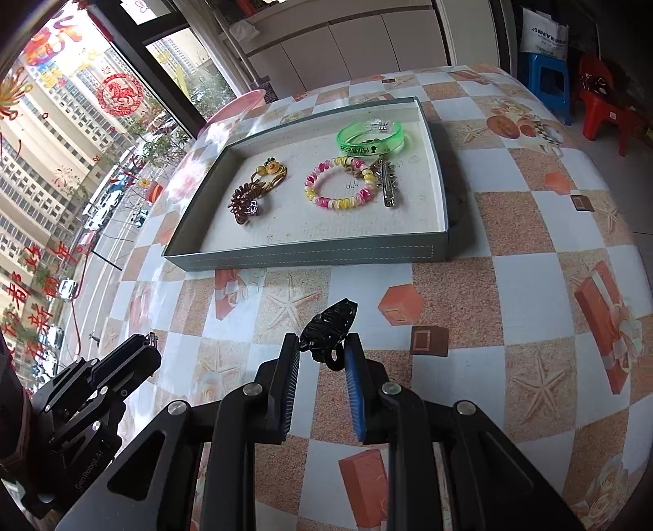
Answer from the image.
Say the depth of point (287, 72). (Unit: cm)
109.7 centimetres.
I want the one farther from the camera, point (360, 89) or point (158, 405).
Point (360, 89).
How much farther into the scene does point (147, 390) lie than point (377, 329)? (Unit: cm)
5.7 centimetres.
